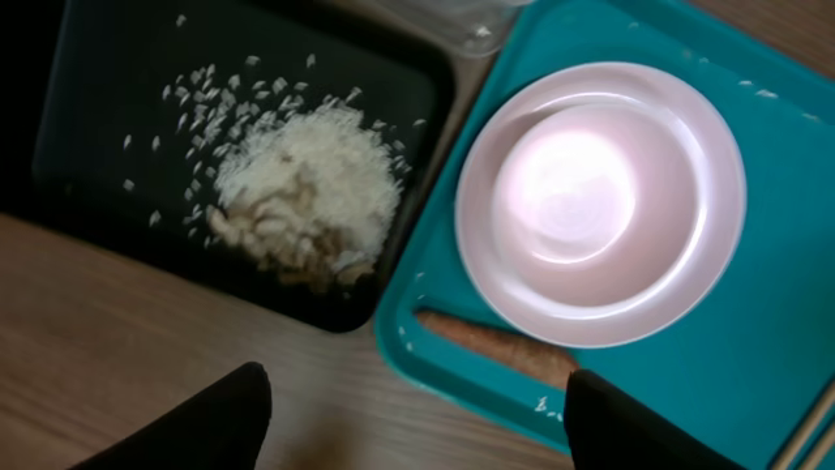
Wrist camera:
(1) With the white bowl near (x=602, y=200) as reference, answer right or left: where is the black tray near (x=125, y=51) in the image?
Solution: Left
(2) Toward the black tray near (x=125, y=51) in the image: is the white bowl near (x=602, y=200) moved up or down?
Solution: Up
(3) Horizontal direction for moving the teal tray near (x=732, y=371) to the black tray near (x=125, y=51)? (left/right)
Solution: Left
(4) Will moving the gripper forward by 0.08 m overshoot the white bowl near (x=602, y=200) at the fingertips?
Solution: No
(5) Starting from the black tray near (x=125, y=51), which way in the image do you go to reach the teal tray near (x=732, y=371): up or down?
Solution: Down
